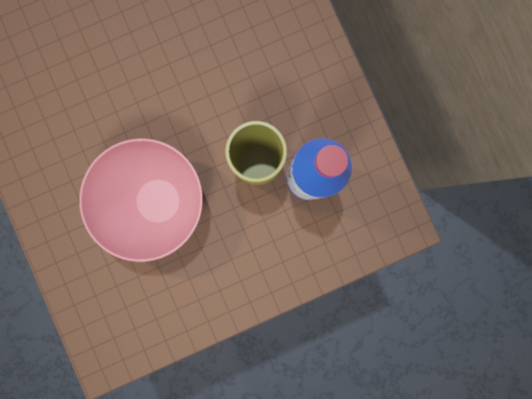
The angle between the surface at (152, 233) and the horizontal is 49 degrees.
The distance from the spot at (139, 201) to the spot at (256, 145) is 19 cm.
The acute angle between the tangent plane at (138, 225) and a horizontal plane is 47 degrees.
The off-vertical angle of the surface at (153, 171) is 43 degrees.
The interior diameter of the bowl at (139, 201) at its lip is 15 cm.
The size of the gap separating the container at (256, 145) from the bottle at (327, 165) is 1 cm.
